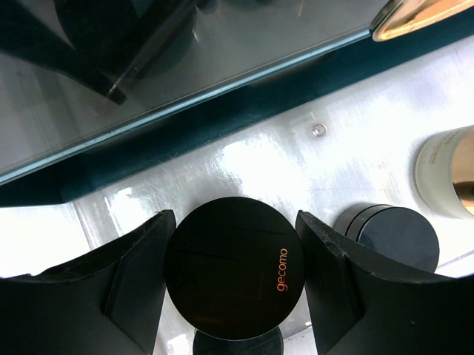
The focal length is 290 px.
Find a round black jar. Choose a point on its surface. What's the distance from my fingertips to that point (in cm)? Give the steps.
Where the fingertips would meet: pixel (234, 217), depth ≈ 14.9 cm
Round black jar: pixel (235, 270), depth ≈ 10.4 cm
Forward = object depth − fingertip depth = 10.4 − 14.9 = -4.5 cm
Right of the fingertips ≈ 0.0 cm
Down from the fingertips ≈ 1.3 cm
Distance = √(forward² + right² + down²) = √((-4.5)² + 0.0² + 1.3²) = 4.7 cm
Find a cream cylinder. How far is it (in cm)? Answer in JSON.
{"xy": [441, 181], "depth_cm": 16.0}
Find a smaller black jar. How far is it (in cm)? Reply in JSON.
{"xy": [389, 237], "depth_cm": 14.7}
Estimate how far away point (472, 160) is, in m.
0.139
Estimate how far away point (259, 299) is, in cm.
10.1
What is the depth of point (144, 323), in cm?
10.2
